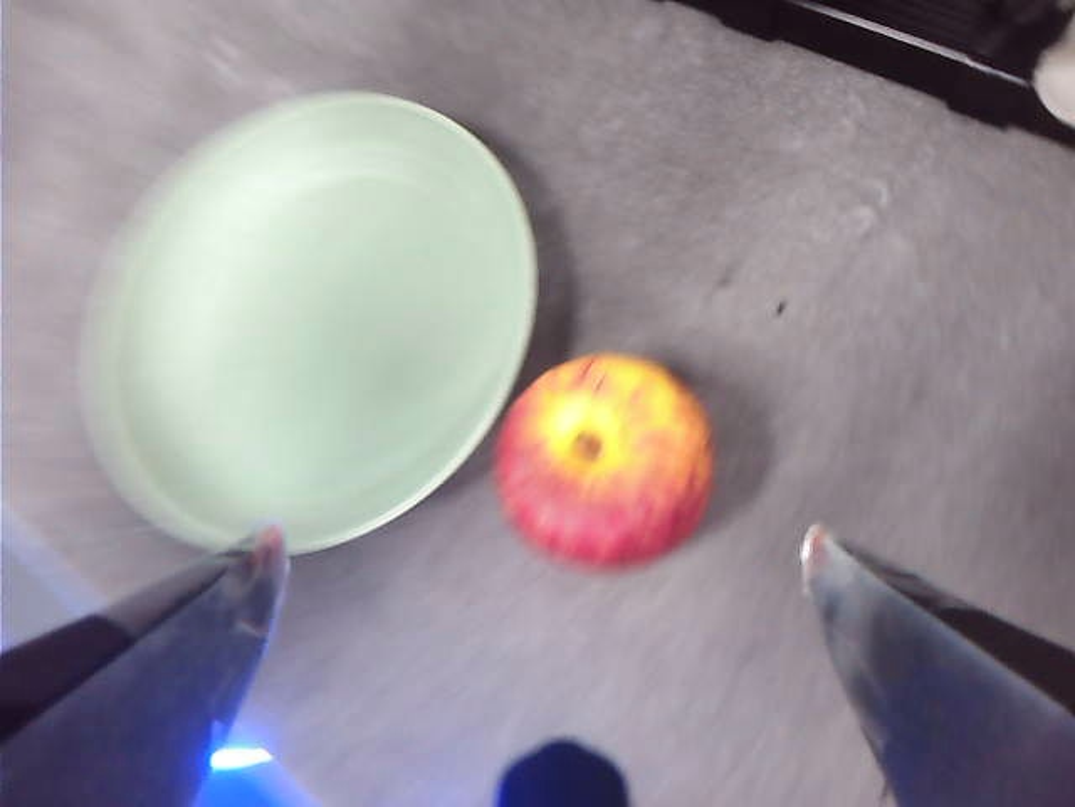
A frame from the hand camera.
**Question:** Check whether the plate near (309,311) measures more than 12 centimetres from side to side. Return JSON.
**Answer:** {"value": true}

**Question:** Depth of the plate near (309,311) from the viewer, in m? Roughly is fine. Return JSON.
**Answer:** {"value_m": 0.34}

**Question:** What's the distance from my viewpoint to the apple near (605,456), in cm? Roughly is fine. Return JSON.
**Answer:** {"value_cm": 23}

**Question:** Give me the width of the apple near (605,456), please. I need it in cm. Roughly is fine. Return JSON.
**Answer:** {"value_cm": 7}

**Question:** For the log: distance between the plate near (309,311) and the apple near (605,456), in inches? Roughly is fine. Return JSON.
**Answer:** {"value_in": 7}

